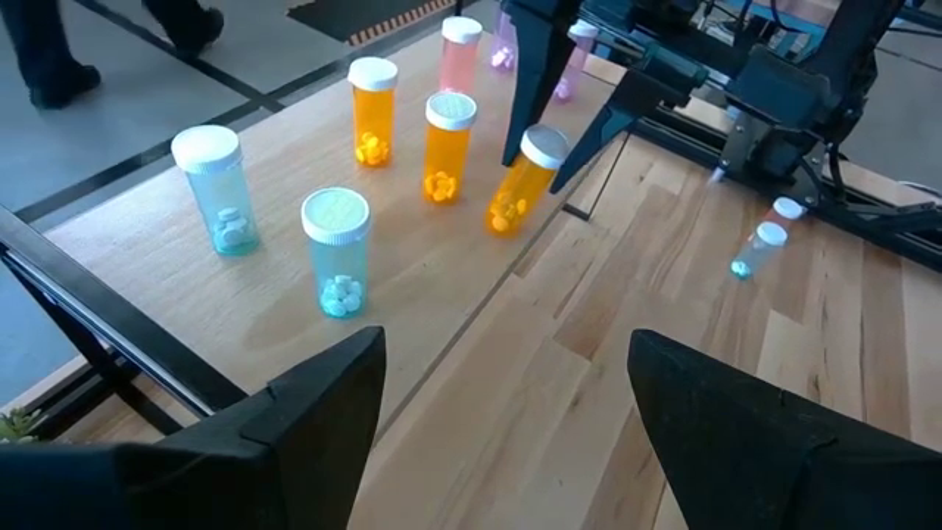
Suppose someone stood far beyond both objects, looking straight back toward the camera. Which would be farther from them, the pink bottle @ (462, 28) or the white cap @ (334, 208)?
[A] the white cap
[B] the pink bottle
[A]
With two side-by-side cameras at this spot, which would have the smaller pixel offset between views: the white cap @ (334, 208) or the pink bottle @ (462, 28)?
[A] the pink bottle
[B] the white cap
[A]
